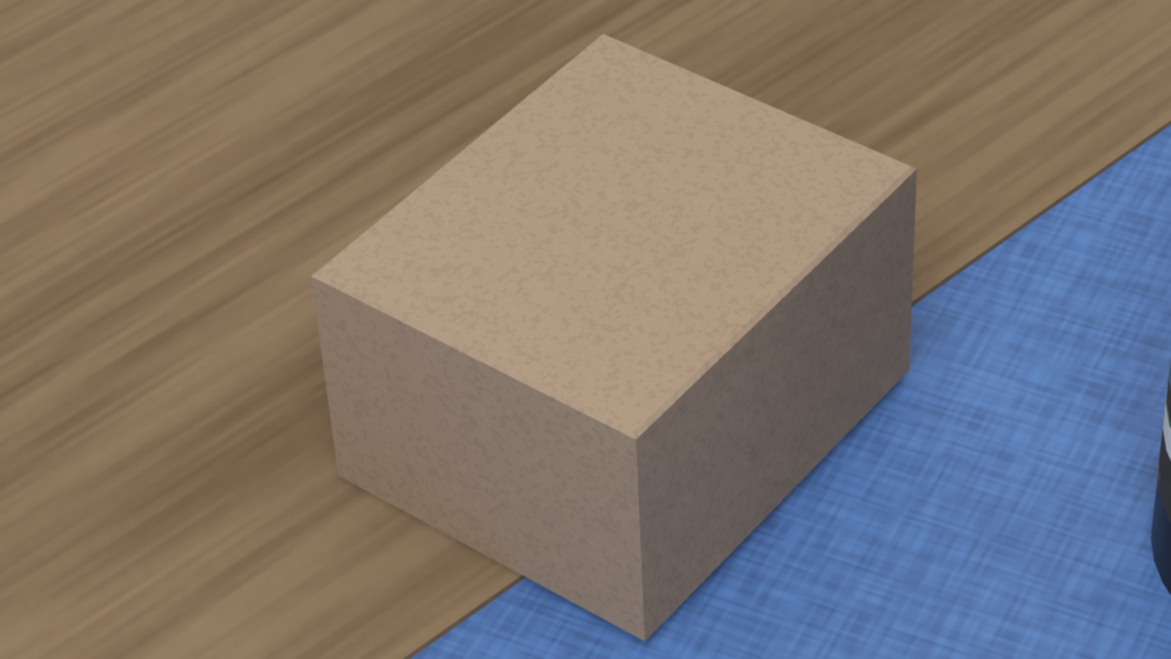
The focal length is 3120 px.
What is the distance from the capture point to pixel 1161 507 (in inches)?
20.24

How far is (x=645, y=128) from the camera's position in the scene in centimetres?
53.6

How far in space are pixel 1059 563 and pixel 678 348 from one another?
0.263 ft

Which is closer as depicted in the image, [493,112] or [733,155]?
[733,155]

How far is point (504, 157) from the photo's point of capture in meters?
0.53

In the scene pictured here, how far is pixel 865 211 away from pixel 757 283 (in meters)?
0.03

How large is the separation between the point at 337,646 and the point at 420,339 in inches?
2.14

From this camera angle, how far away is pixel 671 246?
0.51 metres

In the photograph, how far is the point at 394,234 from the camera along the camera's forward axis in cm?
51.8

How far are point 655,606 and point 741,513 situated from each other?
0.02 meters

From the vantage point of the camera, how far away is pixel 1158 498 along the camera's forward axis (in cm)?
51.6

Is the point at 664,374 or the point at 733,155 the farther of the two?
the point at 733,155

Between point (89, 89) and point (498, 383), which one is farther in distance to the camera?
point (89, 89)

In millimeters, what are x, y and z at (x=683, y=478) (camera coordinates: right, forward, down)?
(16, 500, 24)

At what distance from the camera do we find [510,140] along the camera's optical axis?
1.755 ft

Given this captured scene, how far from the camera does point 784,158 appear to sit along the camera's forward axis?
528 millimetres

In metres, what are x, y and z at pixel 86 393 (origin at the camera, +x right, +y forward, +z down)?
(-0.090, 0.563, 0.012)

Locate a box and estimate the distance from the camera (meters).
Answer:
(619,329), 0.499 meters
